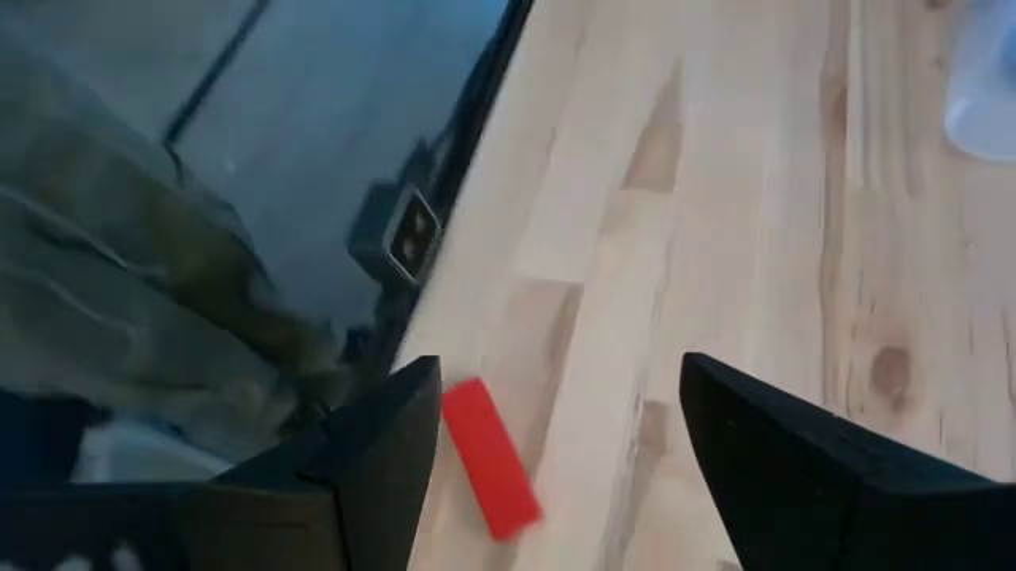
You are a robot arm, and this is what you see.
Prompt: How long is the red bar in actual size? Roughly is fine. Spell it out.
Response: Eight centimetres.

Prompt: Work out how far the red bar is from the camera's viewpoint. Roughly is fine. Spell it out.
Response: Twenty-five centimetres.

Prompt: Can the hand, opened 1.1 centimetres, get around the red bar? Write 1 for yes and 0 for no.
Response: 0

